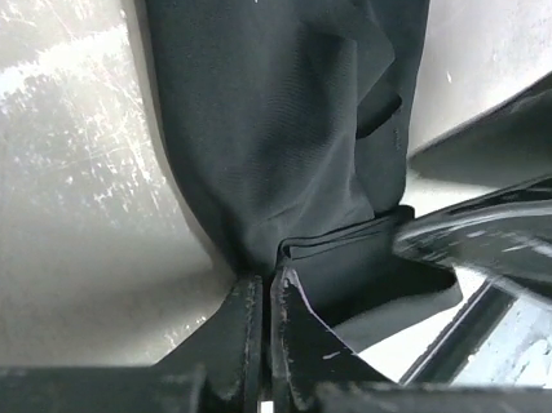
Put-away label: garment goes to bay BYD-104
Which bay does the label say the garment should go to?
The label says the garment should go to bay BYD-104.
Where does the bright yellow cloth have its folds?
The cloth is black rather than bright yellow, and its folds show in the middle and toward its lower right.
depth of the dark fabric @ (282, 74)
134 mm
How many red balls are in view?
There are no red balls in view.
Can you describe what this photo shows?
A piece of plain black cloth with folds and a sewn edge lies on a pale, scuffed surface. Dark gripper parts reach in from the bottom and right edges, and the ones at the bottom meet at the cloth.
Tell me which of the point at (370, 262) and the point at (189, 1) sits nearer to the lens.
the point at (189, 1)
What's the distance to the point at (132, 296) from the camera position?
125 mm
